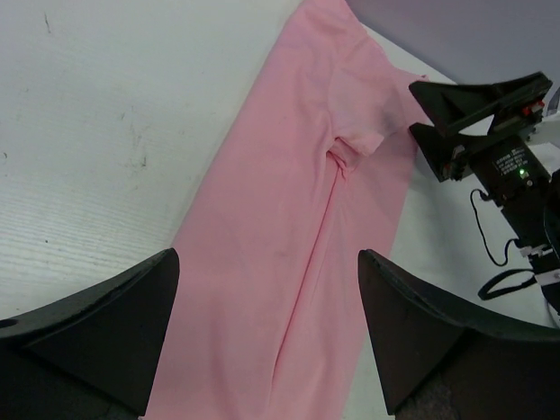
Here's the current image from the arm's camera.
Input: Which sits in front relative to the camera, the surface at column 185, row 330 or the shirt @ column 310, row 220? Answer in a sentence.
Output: The nearer one is the surface at column 185, row 330.
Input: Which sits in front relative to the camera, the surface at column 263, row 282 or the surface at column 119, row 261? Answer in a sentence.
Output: The nearer one is the surface at column 119, row 261.
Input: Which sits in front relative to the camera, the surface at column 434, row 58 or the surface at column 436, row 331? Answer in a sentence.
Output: The nearer one is the surface at column 436, row 331.
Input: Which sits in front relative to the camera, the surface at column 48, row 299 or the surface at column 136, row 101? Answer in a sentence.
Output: The nearer one is the surface at column 48, row 299.
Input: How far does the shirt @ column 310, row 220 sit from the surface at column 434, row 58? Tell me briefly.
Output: roughly 13.6 in
